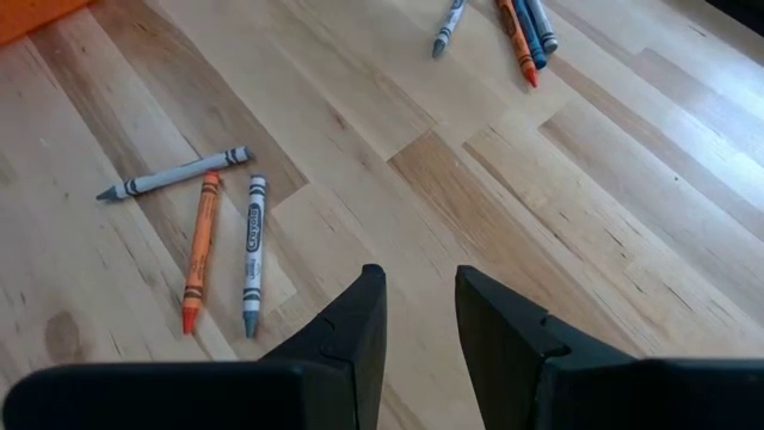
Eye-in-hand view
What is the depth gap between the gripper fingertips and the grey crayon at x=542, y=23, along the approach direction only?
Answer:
The grey crayon at x=542, y=23: 0.209 m.
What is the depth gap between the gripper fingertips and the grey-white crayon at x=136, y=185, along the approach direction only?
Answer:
The grey-white crayon at x=136, y=185: 0.122 m.
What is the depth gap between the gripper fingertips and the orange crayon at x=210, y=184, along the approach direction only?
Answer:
The orange crayon at x=210, y=184: 0.123 m.
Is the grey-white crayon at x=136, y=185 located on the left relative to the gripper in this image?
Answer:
Yep
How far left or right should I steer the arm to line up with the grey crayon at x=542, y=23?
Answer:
Roughly 0.098 m to the right.
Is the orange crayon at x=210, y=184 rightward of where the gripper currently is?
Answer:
Nope
